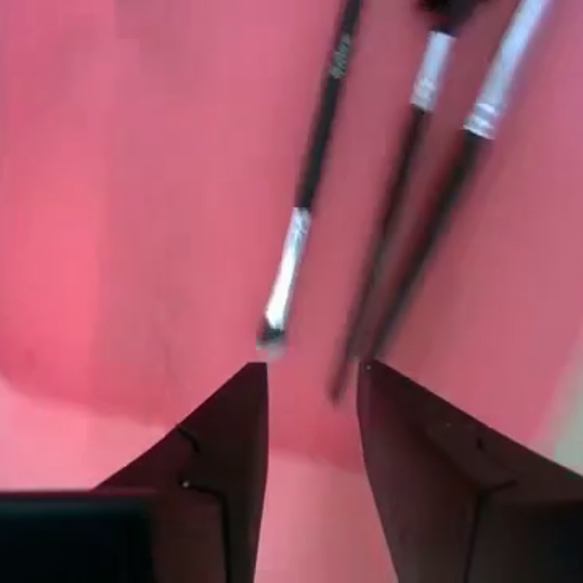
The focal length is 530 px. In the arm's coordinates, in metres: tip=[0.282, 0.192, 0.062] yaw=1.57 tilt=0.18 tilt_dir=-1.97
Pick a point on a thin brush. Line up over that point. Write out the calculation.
Thin brush: pixel (277, 308)
Going straight down, the gripper lands at: (338, 293)
Error right in the image ~ -0.021 m
Error up in the image ~ -0.005 m
Image right, in the arm's axes = (cos(yaw), sin(yaw)) = (cos(1.57), sin(1.57)) = (0.001, 1.000)
Image up, in the arm's axes = (-sin(yaw), cos(yaw)) = (-1.000, 0.001)
Move = error right * image right + error up * image up = -0.021 * (0.001, 1.000) + (-0.005) * (-1.000, 0.001) = (0.005, -0.021) m
Target = tip + move = (0.282, 0.192) + (0.005, -0.021) = (0.287, 0.171) m
Distance to move = sqrt(0.005**2 + (-0.021)**2) = 0.022 m
Already lined up (within 0.02 m)? 0.022 >= 0.02, so no
